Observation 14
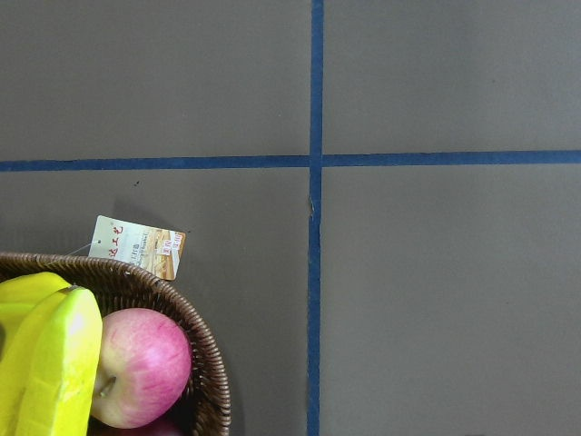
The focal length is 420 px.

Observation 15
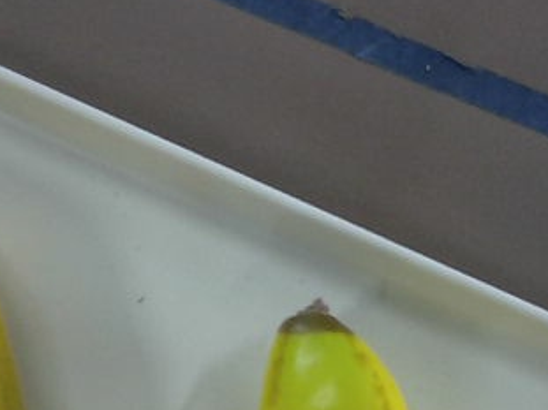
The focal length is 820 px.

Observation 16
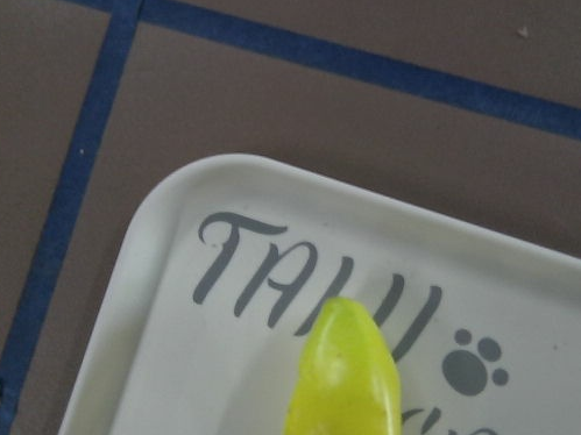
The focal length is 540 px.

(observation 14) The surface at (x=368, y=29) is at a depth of 35 centimeters.
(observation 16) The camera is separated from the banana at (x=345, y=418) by 13 centimeters.
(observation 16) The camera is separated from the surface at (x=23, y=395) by 17 centimeters.
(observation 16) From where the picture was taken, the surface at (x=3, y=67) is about 19 centimeters away.
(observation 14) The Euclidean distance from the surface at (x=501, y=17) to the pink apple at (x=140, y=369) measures 38 centimeters.
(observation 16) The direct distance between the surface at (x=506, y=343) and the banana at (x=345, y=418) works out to 6 centimeters.
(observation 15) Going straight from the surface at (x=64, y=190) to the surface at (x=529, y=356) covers 12 centimeters.
